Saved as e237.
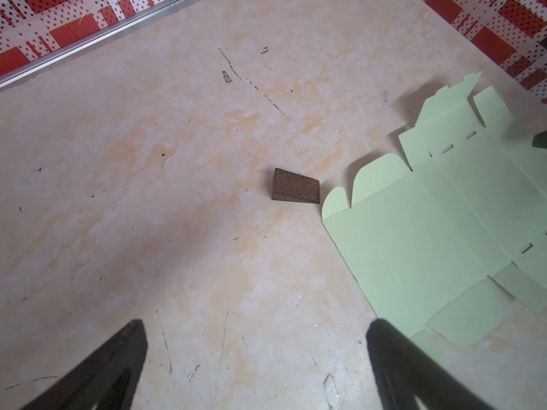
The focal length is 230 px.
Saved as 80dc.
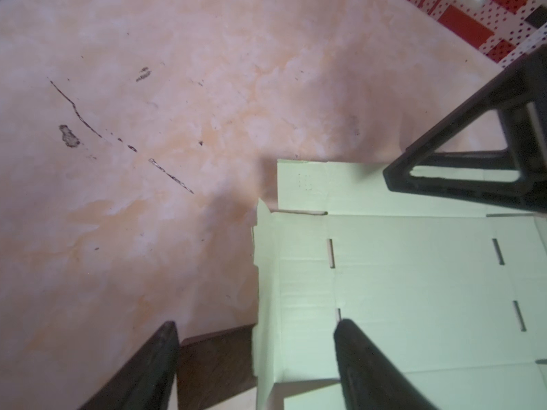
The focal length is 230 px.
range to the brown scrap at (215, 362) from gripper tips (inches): 1.9
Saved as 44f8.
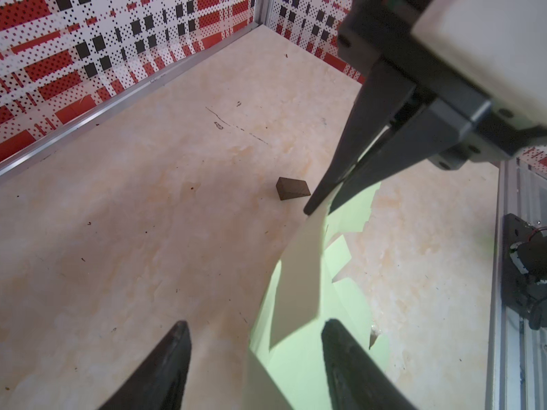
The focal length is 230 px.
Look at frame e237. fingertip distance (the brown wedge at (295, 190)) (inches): 7.8
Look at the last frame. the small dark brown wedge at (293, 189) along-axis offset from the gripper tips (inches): 11.8
